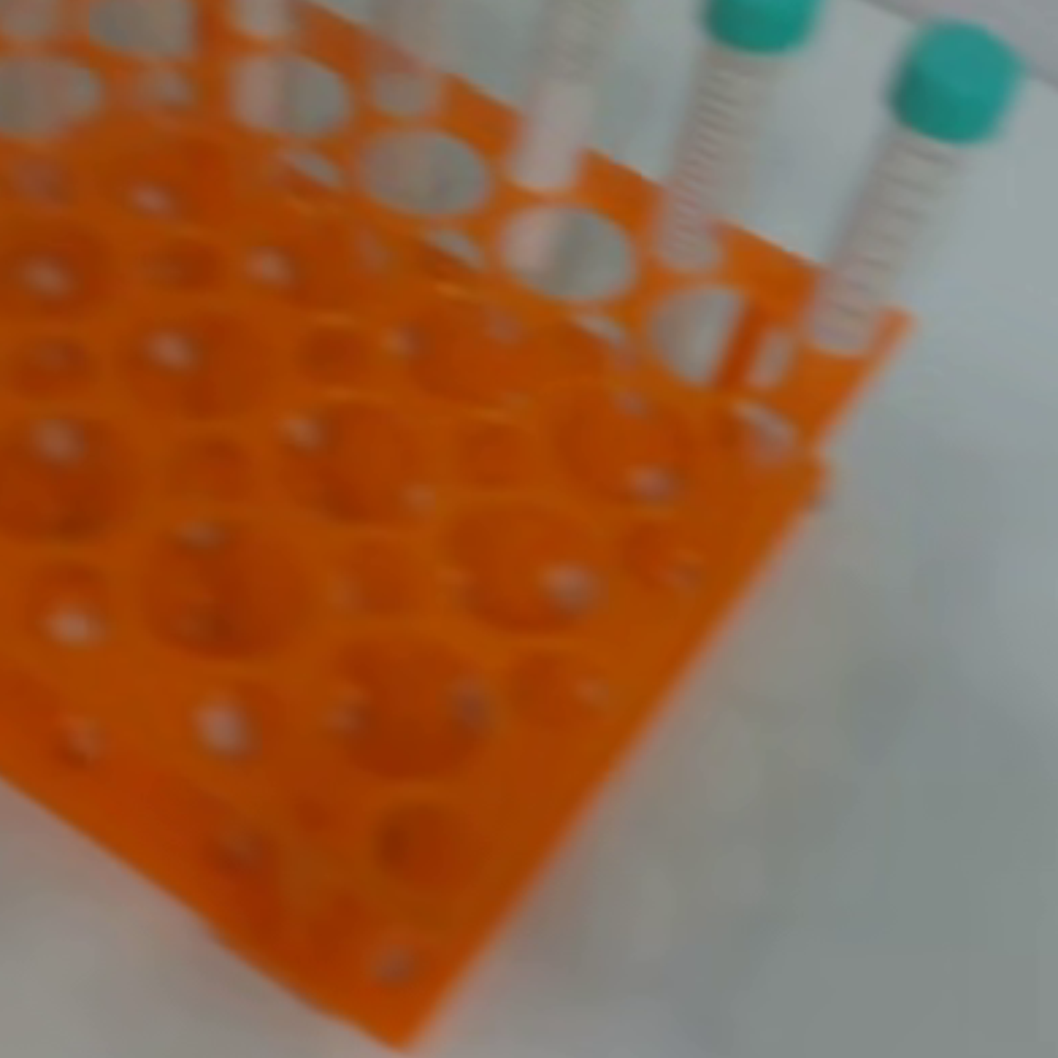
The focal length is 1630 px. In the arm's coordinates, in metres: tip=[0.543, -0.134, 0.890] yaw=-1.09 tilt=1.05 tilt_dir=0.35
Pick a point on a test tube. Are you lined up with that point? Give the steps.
Test tube: pixel (959, 79)
Where the gripper would land, going straight down: below the picture
Gap right in the picture ≈ 0.087 m
Gap up in the picture ≈ 0.179 m
Picture right, in the arm's axes = (cos(yaw), sin(yaw)) = (cos(-1.09), sin(-1.09)) = (0.462, -0.887)
Picture up, in the arm's axes = (-sin(yaw), cos(yaw)) = (0.887, 0.462)
Move = gap right * picture right + gap up * picture up = 0.087 * (0.462, -0.887) + 0.179 * (0.887, 0.462) = (0.199, 0.006) m
Goal = tip + move = (0.543, -0.134) + (0.199, 0.006) = (0.742, -0.128) m
Length of the move = sqrt(0.199^2 + 0.006^2) = 0.199 m
Lined up (within 0.02 m)? 0.199 >= 0.02, so no
